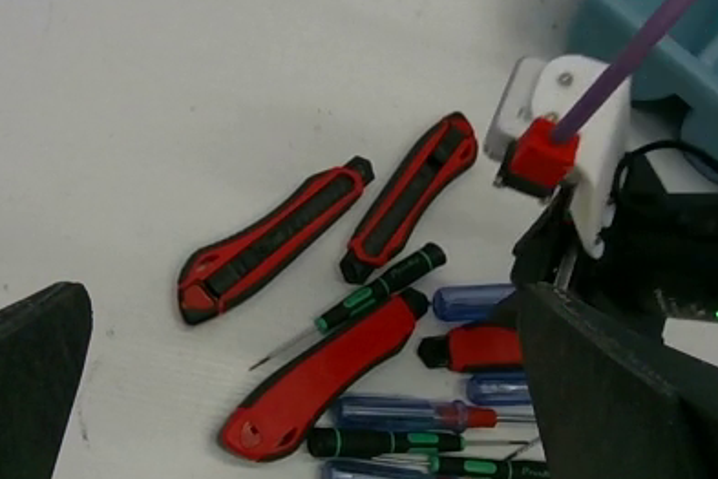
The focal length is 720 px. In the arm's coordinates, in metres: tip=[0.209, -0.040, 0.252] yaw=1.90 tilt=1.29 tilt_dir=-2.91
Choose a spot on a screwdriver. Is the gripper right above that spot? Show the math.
Screwdriver: at (428, 256)
Where the gripper would land: (173, 430)
Offset right in the picture ~ 0.153 m
Offset up in the picture ~ 0.110 m
Picture right, in the arm's axes = (cos(yaw), sin(yaw)) = (cos(1.90), sin(1.90)) = (-0.323, 0.946)
Picture up, in the arm's axes = (-sin(yaw), cos(yaw)) = (-0.946, -0.323)
Move = offset right * picture right + offset up * picture up = 0.153 * (-0.323, 0.946) + 0.110 * (-0.946, -0.323) = (-0.153, 0.109) m
New position = tip + move = (0.209, -0.040) + (-0.153, 0.109) = (0.056, 0.069) m
Distance to move = sqrt((-0.153)**2 + 0.109**2) = 0.188 m
Lined up (within 0.02 m)? 0.188 >= 0.02, so no
